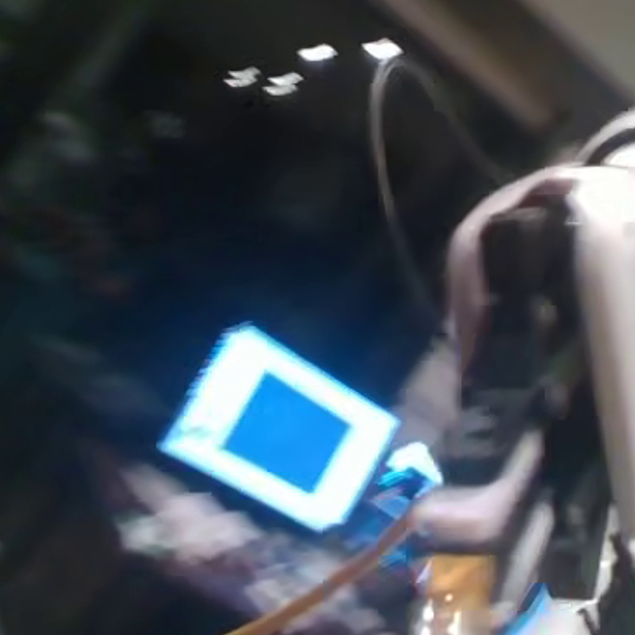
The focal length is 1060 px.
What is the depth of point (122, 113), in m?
2.995
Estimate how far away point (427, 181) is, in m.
3.296
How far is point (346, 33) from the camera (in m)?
3.170
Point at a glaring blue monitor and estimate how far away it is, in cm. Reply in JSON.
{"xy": [266, 424], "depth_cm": 252.4}
